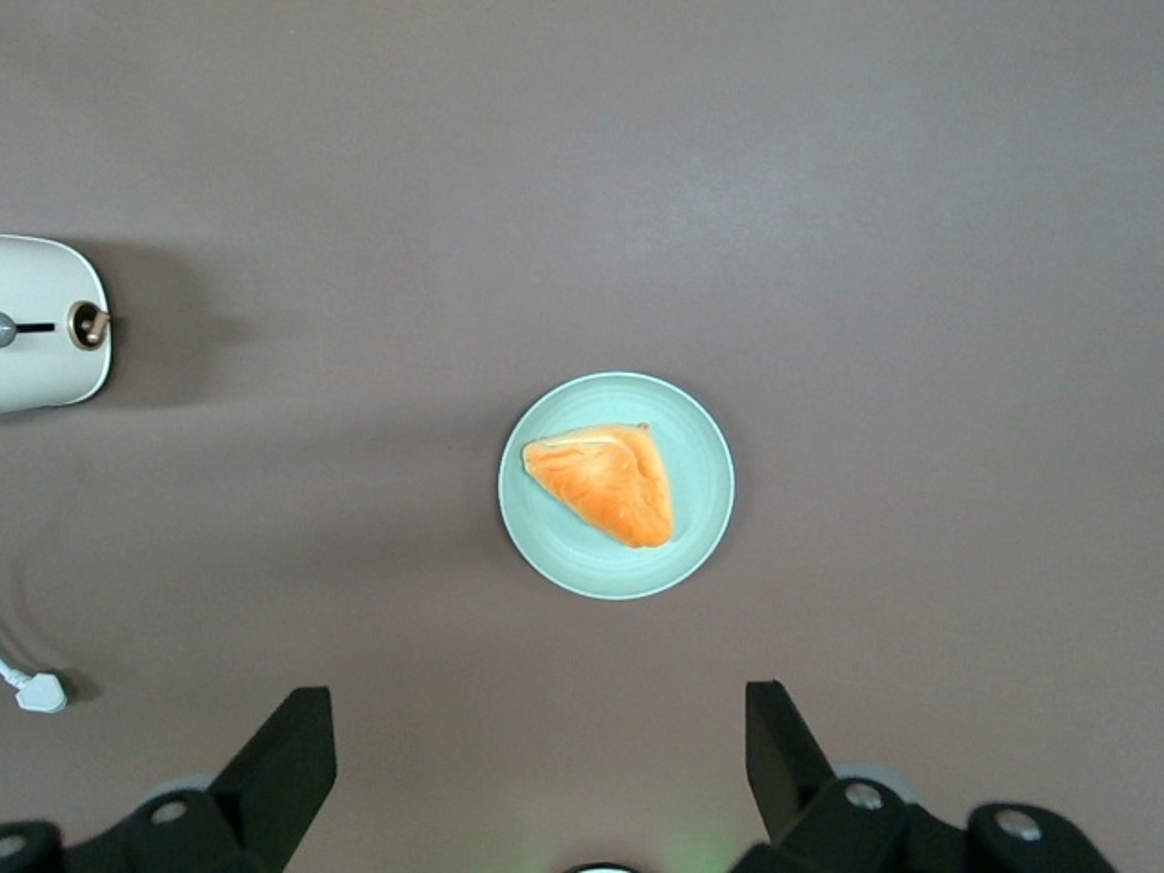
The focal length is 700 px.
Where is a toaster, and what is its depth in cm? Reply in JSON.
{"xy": [46, 348], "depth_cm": 52.1}
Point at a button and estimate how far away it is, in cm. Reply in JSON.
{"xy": [84, 326], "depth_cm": 55.4}
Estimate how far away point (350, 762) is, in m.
0.674
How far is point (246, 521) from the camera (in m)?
0.630
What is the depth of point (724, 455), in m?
0.603
